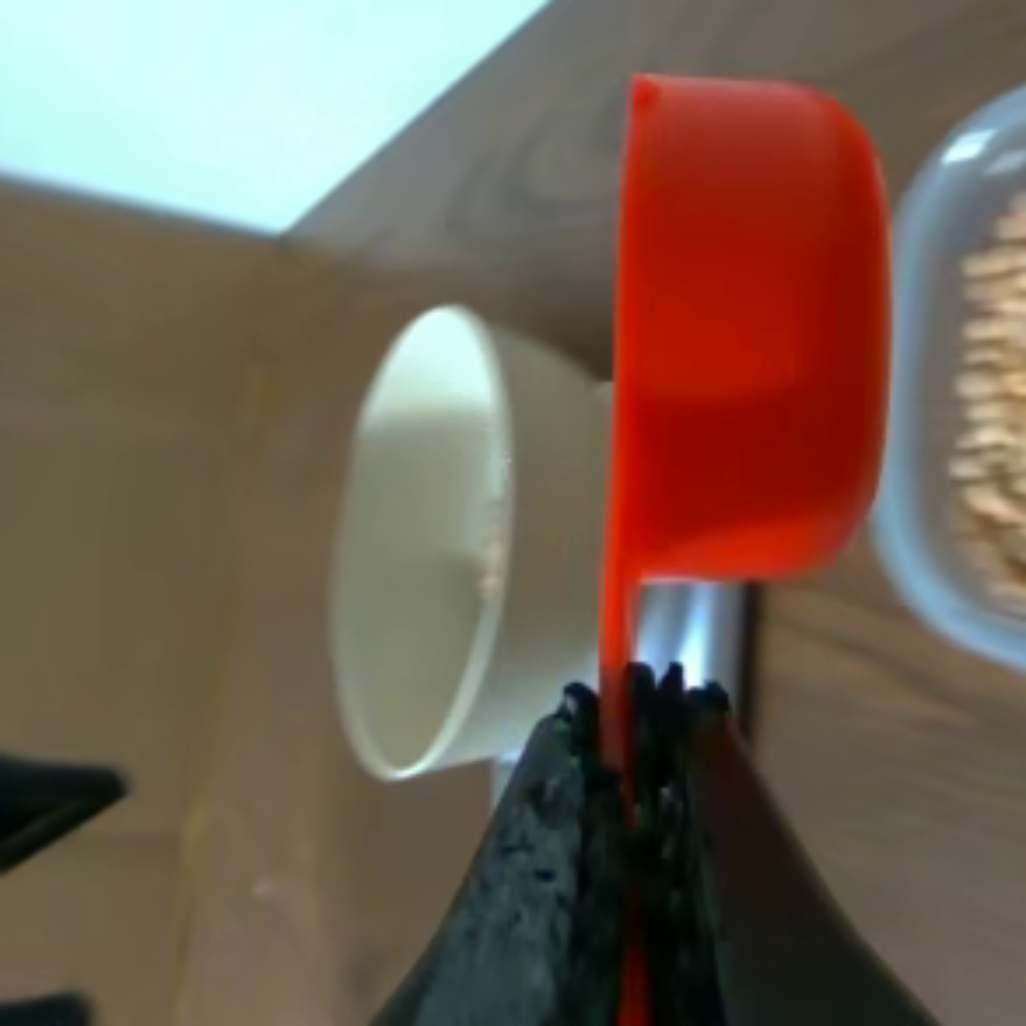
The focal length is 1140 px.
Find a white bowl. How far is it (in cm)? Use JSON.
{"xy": [467, 548], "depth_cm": 49.2}
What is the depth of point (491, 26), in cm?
68.3
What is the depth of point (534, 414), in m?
0.365
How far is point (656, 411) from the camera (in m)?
0.100
